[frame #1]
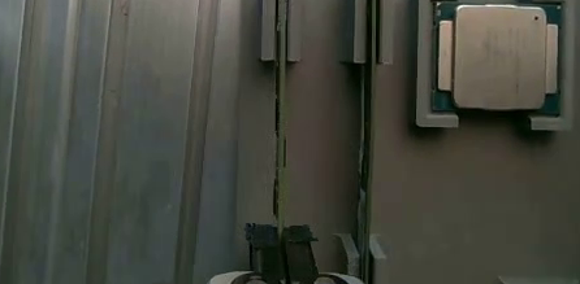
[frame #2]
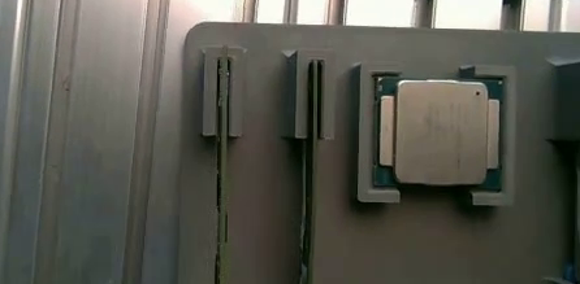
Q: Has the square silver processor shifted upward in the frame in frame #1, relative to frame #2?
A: yes
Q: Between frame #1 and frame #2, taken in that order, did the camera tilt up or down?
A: up
